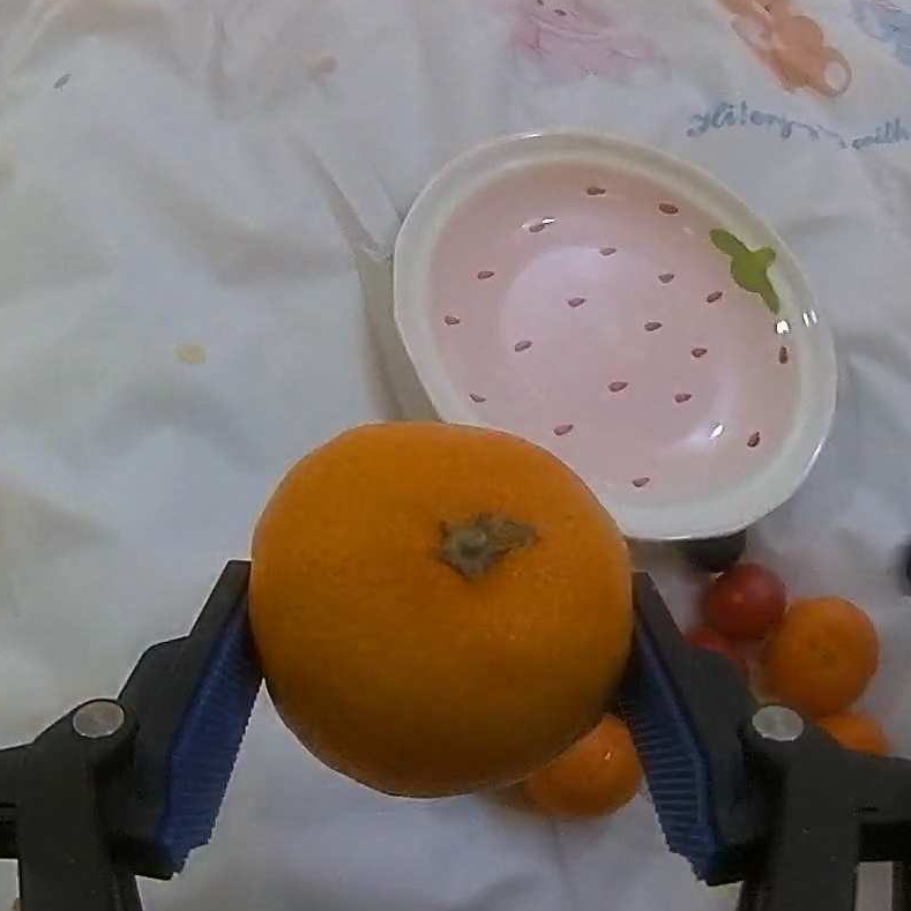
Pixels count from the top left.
Look at the large orange at [441, 581]. Is the pink plate at [576, 305] farther from the camera than that, or closer?
Answer:
Farther
From this view, does the large orange at [441, 581] appear wider than 0.02 metres?
Answer:
Yes
To get the pink plate at [576, 305] to the large orange at [441, 581], which way does it have to go in the frame: down or up?
Answer:
Down
